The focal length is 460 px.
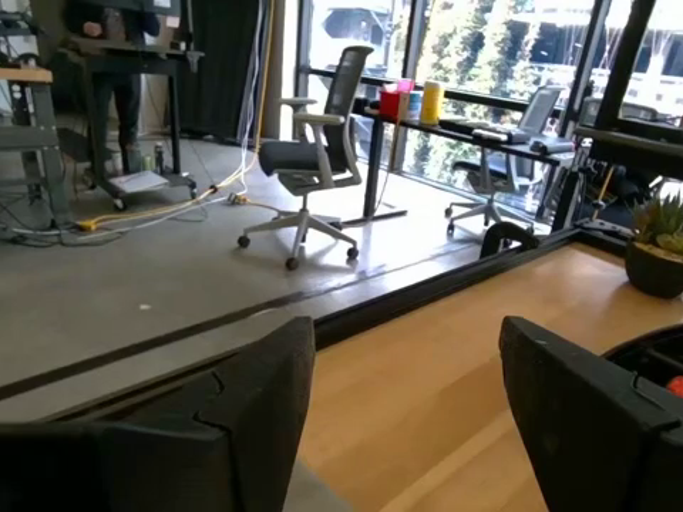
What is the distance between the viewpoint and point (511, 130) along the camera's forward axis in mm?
2185

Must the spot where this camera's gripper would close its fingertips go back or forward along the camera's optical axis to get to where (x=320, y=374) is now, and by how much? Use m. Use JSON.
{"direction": "forward", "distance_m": 0.259}

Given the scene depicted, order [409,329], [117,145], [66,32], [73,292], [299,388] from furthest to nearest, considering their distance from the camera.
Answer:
[117,145] > [66,32] > [73,292] > [409,329] > [299,388]

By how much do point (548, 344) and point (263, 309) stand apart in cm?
191.6

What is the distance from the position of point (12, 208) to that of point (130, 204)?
23.80 inches

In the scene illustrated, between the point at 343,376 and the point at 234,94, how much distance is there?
165.14 inches

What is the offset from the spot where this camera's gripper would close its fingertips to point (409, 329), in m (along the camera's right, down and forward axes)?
(0.049, 0.050, 0.332)

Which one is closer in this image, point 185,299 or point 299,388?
point 299,388

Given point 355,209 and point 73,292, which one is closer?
point 73,292

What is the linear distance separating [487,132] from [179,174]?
2087mm

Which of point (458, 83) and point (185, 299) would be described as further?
point (458, 83)

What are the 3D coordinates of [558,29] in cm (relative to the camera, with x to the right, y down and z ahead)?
(145.7, -152.5, 299.9)

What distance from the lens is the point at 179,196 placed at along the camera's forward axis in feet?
10.146

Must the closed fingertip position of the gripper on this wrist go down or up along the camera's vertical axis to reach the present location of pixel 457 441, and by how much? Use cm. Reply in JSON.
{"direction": "down", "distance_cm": 10.8}

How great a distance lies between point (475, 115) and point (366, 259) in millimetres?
1654

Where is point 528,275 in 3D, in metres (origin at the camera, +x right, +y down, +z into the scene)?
(0.245, 0.025, 0.588)

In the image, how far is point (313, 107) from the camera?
266.7 cm

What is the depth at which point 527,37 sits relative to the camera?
3145mm

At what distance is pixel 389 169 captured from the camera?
153.35 inches

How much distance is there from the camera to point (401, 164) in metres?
3.915

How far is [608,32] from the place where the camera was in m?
2.819

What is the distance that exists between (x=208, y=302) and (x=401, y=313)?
164.0cm

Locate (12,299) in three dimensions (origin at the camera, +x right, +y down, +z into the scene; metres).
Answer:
(-1.307, 0.173, 1.892)

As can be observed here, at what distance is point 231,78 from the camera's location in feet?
13.517

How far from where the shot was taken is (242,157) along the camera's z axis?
4159 mm

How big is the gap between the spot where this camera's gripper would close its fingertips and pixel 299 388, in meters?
0.033

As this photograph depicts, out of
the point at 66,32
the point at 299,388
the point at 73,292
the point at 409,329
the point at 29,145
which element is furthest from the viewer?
the point at 66,32
